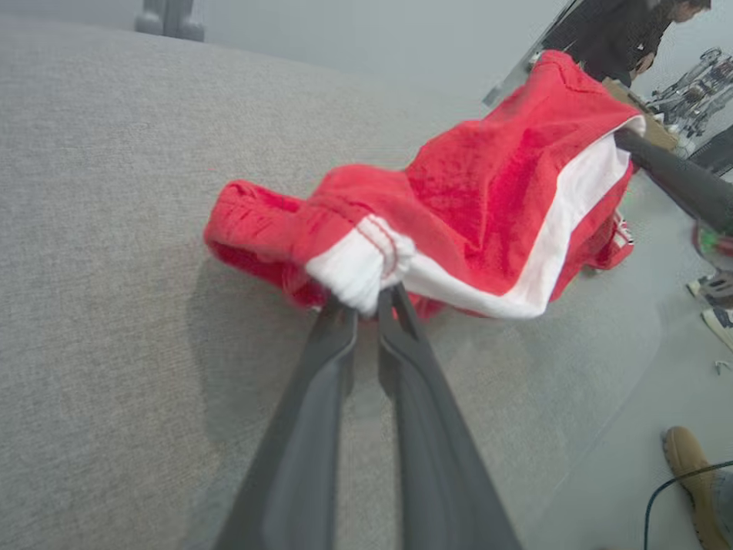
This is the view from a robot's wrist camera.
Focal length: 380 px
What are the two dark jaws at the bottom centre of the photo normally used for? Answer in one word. Gripping
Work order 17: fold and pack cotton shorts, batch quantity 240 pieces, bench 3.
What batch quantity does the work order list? The work order lists a batch quantity of 240 pieces.
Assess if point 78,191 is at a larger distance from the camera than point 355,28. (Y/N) N.
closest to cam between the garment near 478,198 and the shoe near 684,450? garment
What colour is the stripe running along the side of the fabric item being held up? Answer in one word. White
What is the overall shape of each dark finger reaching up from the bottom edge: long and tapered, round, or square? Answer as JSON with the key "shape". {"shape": "long and tapered"}
